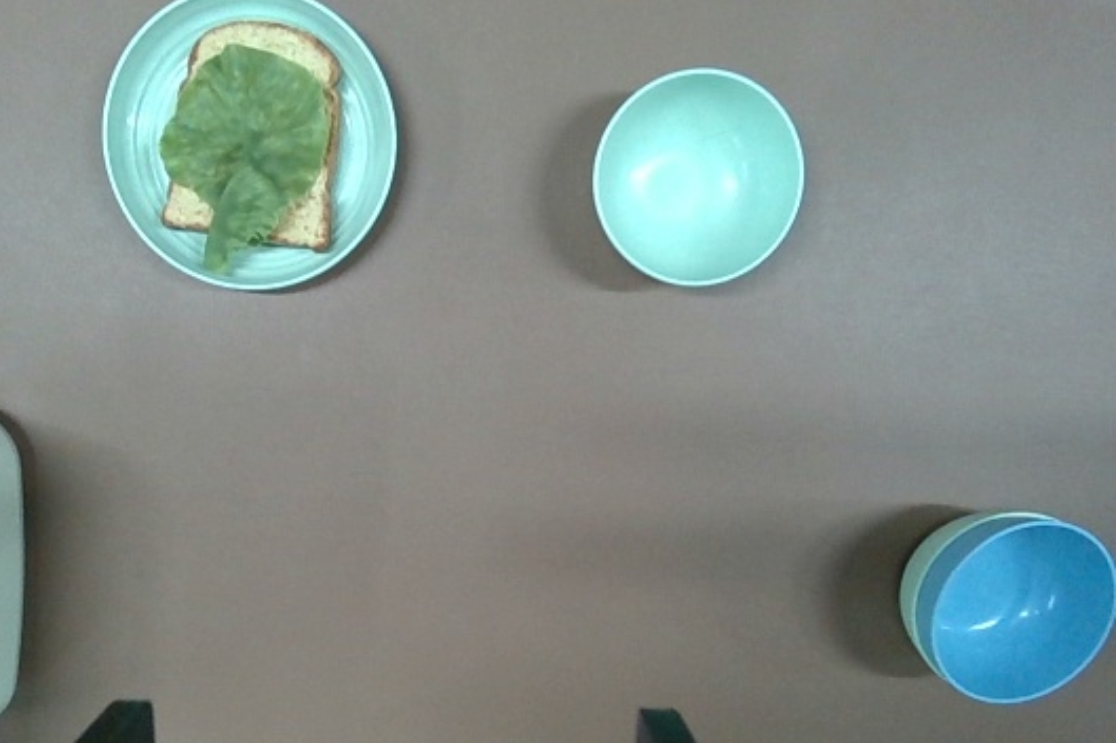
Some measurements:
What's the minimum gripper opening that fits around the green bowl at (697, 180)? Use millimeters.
134
